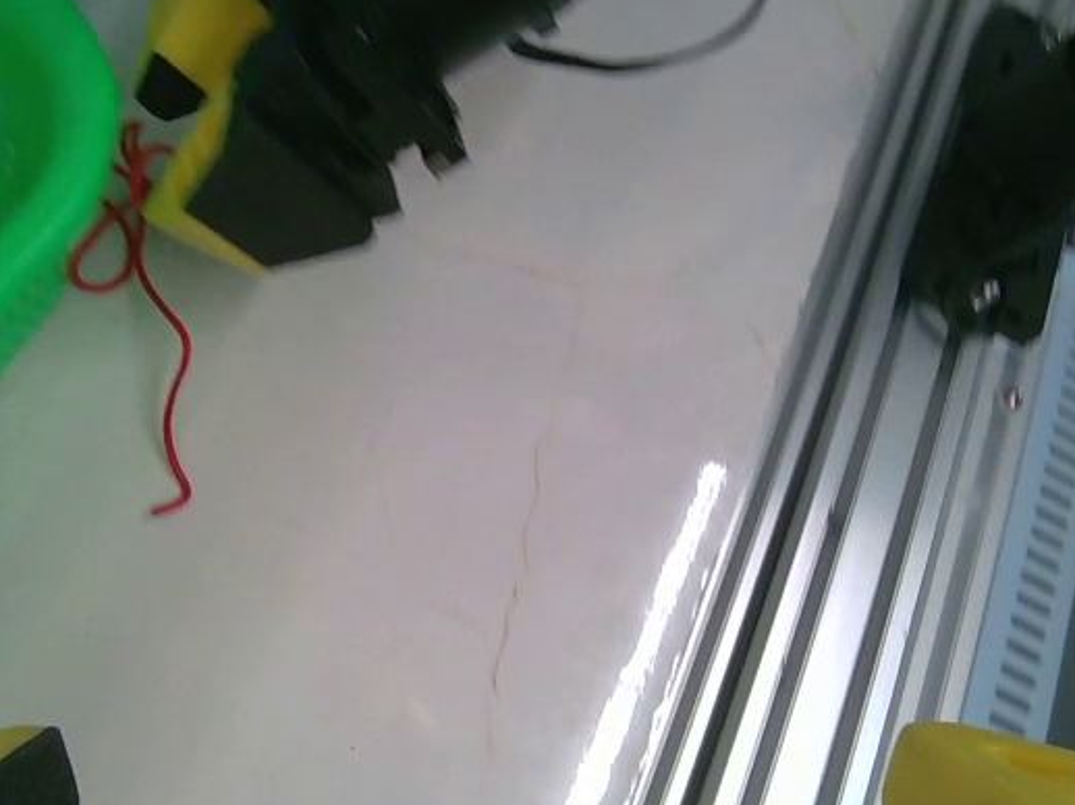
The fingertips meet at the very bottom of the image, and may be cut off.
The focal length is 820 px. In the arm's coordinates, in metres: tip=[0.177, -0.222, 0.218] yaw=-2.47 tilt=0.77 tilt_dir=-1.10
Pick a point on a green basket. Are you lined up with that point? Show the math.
Green basket: at (3, 61)
Spot straight below the gripper: (370, 737)
Error right in the image ≈ -0.122 m
Error up in the image ≈ 0.199 m
Image right, in the arm's axes = (cos(yaw), sin(yaw)) = (cos(-2.47), sin(-2.47)) = (-0.783, -0.622)
Image up, in the arm's axes = (-sin(yaw), cos(yaw)) = (0.622, -0.783)
Move = error right · image right + error up · image up = -0.122 · (-0.783, -0.622) + 0.199 · (0.622, -0.783) = (0.219, -0.080) m
New position = tip + move = (0.177, -0.222) + (0.219, -0.080) = (0.396, -0.302) m
Length of the move = √(0.219² + (-0.080)²) = 0.233 m
Lined up (within 0.02 m)? 0.233 ≥ 0.02, so no
